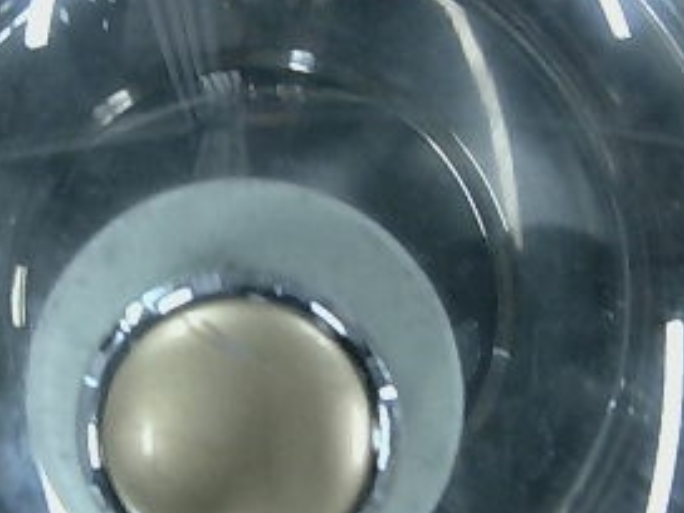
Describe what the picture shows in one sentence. A close-up view shows a round, brownish-gold shiny piece with a reflective rim, surrounded by a pale grey ring and a dark, glassy-looking surface with curved highlights.
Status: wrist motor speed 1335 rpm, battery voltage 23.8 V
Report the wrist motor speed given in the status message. 1335 rpm
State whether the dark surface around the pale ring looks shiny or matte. Shiny
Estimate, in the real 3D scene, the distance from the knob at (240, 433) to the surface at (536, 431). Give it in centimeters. 16.1
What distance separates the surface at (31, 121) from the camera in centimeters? 29.5
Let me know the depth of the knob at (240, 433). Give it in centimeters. 15.7
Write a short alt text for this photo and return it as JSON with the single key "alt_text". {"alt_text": "Close-up of a round, gold-toned shiny object ringed by a pale grey disc, on a dark, glossy surface with bright reflections"}
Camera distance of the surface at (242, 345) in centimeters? 15.8
